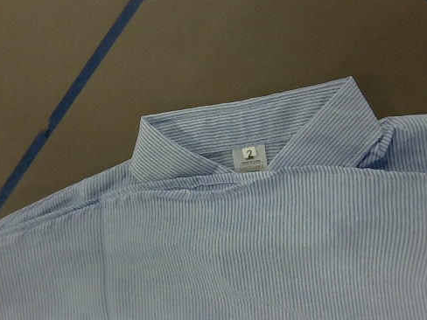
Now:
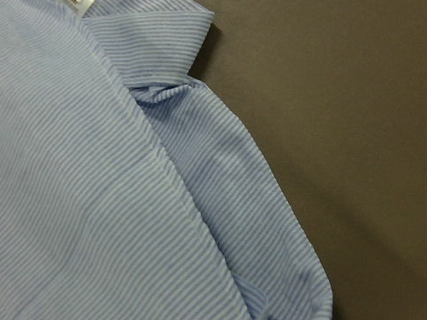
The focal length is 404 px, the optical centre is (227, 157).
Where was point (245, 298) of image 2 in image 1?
out of view
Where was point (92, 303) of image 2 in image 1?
out of view
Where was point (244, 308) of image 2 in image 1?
out of view
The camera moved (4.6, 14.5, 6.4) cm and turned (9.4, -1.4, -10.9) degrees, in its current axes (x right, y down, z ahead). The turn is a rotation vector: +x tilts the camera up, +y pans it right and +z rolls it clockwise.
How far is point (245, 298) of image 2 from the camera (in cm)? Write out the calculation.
In image 1: out of view, so can't triangulate
Depth ≈ 18.2 cm
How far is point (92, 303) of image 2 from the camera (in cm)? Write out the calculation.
In image 1: out of view, so can't triangulate
Depth ≈ 19.2 cm
